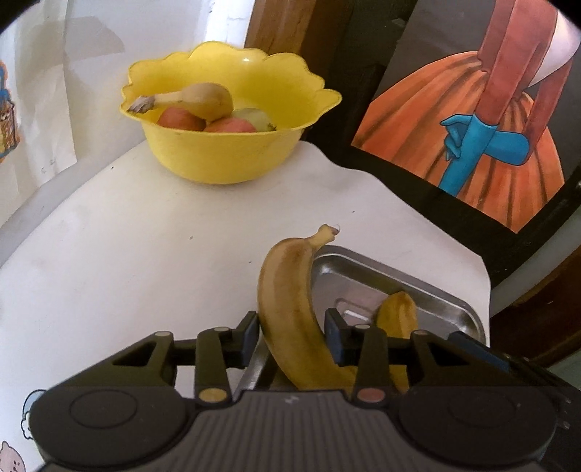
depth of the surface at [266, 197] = 27.8 centimeters.
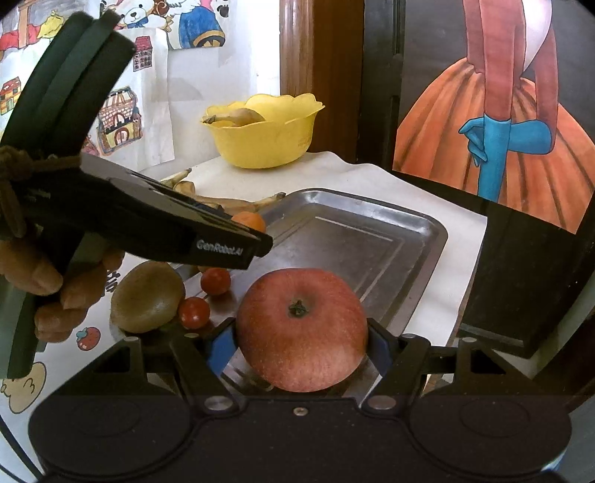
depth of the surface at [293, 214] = 33.8 centimeters.
